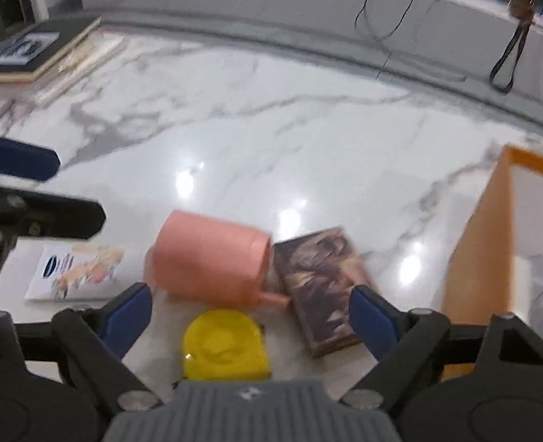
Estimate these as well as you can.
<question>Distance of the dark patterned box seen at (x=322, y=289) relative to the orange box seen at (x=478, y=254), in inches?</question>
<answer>~4.2 in</answer>
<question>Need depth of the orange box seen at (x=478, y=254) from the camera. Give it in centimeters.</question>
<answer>~21.1 cm</answer>
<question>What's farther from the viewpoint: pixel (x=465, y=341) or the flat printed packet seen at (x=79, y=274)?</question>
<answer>The flat printed packet seen at (x=79, y=274)</answer>
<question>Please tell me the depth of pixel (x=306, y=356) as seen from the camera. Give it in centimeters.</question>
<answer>~24.8 cm</answer>
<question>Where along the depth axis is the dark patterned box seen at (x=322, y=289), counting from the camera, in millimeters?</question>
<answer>~256 mm</answer>
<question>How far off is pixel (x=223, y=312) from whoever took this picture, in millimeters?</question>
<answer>~246 mm</answer>
